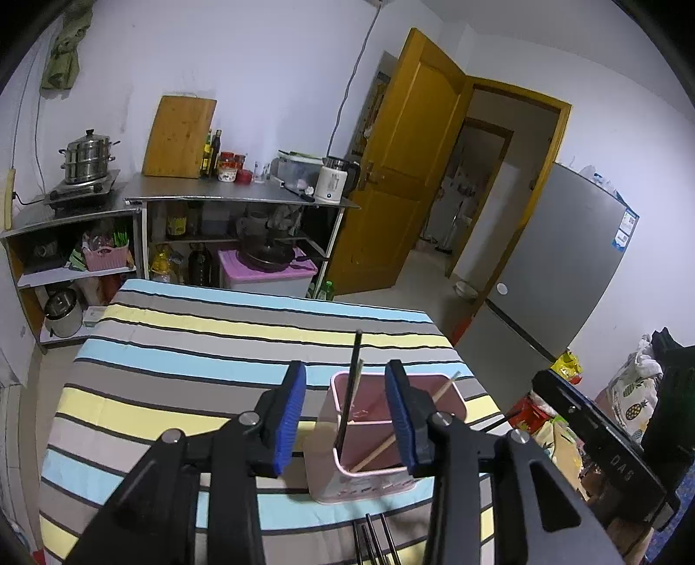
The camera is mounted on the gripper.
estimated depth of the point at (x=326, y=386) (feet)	1.3
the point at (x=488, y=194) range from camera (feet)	8.4
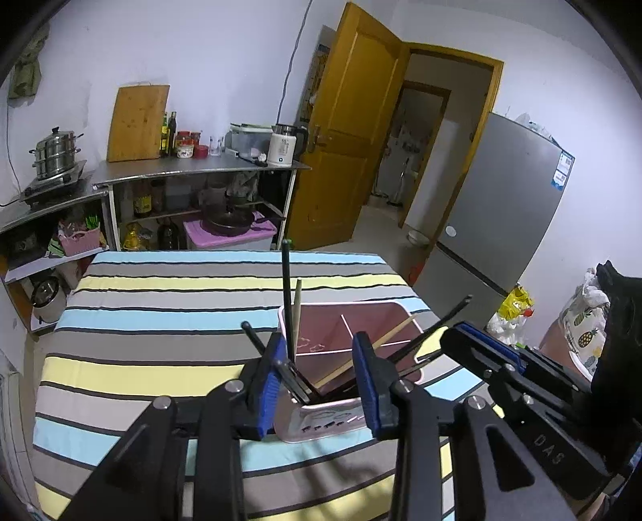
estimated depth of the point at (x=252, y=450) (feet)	0.7
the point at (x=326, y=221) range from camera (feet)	6.4
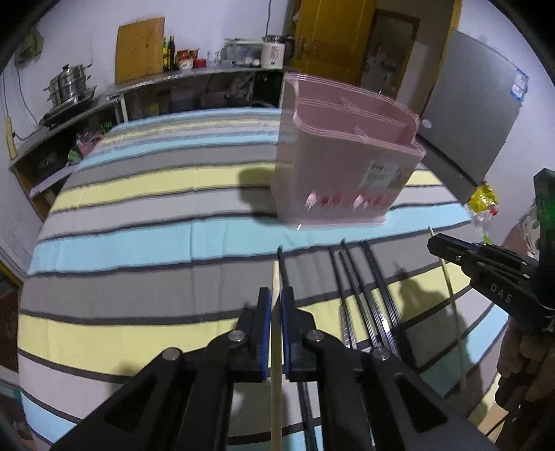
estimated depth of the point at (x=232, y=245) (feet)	0.7
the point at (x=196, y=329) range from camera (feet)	0.5
